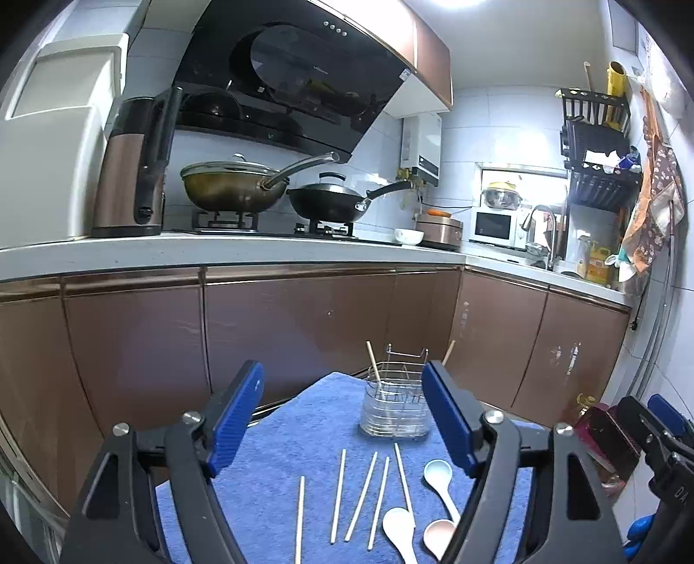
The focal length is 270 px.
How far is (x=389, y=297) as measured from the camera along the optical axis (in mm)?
804

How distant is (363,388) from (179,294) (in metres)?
0.466

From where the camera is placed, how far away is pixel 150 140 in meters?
0.292

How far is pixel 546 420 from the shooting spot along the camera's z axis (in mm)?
893

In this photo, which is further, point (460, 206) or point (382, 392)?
point (460, 206)

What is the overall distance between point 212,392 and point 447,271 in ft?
3.244

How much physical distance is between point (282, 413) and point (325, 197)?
67.6cm

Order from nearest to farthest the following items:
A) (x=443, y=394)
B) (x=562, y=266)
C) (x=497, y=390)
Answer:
(x=443, y=394) < (x=497, y=390) < (x=562, y=266)

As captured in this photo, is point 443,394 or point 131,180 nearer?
point 443,394

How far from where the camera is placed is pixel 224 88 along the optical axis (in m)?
0.627

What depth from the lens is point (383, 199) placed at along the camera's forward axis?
5.067ft

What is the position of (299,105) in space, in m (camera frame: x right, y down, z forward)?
(-0.148, -0.631, 0.733)

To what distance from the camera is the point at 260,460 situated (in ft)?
1.176

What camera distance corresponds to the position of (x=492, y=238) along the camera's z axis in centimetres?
153.8

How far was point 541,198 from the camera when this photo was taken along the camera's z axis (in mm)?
1325

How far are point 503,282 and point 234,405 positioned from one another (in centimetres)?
126.0

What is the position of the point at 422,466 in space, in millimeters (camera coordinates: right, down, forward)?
(139, 305, 377)
